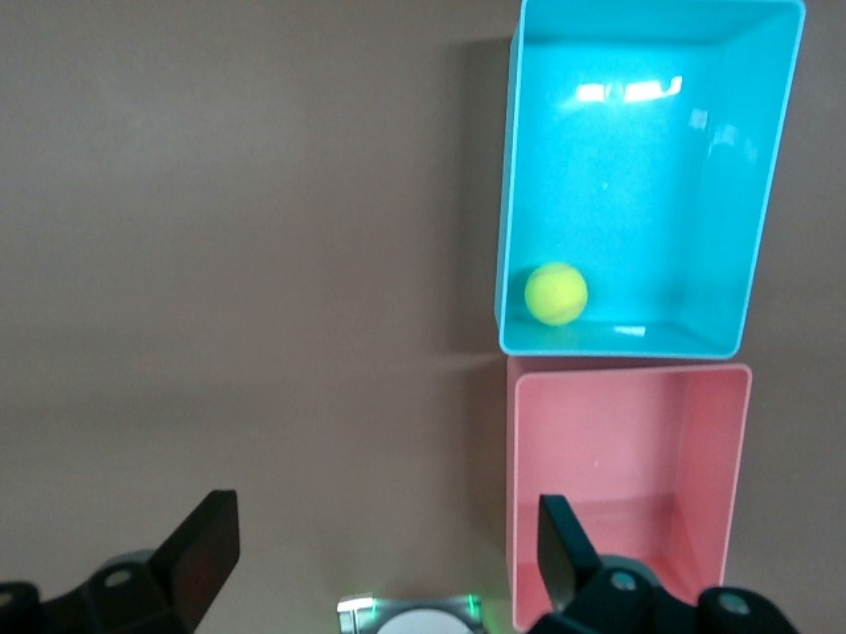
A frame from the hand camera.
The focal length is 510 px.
the yellow-green tennis ball ahead of fingertips along the tool axis	33.1 centimetres
up-down alignment to the yellow-green tennis ball, tool frame	Up 5.2 centimetres
required lateral move for the yellow-green tennis ball	Right
